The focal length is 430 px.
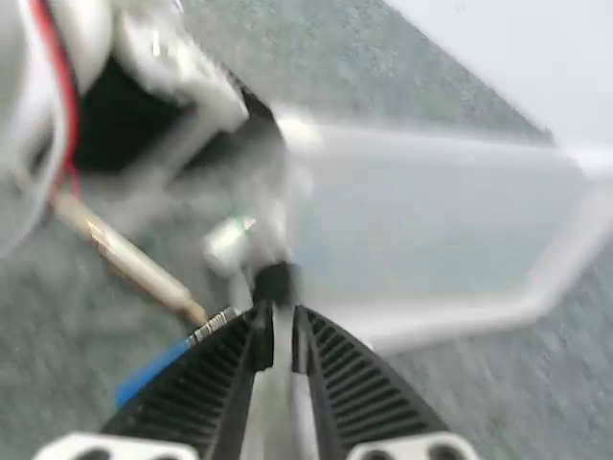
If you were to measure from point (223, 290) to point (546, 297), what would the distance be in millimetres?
232

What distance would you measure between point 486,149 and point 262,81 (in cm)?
19.2

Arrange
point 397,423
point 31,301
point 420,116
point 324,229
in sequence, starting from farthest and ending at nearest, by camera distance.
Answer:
point 420,116
point 324,229
point 31,301
point 397,423

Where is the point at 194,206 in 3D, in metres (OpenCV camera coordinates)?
(-0.071, -0.014, 0.254)

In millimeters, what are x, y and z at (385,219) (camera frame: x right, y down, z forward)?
(48, -7, 297)

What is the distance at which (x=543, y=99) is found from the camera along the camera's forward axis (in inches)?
16.76

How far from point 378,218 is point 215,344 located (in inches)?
8.14

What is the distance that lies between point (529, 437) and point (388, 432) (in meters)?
0.233

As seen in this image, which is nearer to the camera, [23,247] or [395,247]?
[23,247]

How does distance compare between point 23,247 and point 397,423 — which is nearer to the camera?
point 397,423

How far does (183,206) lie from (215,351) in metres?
0.165

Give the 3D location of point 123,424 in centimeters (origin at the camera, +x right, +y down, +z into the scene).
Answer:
(-3.4, 3.4, 7.7)

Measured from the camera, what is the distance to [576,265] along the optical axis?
34.1cm

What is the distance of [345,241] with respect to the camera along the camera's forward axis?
280 mm

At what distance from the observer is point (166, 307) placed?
226 mm

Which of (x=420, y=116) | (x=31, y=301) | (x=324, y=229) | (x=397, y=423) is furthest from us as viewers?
(x=420, y=116)

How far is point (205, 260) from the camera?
24.3 centimetres

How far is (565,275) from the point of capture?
1.091 feet

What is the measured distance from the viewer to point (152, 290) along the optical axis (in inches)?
8.88

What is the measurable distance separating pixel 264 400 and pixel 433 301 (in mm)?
126

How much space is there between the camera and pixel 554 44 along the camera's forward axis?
405 mm

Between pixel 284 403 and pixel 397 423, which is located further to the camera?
pixel 284 403

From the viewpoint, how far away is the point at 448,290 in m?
0.289
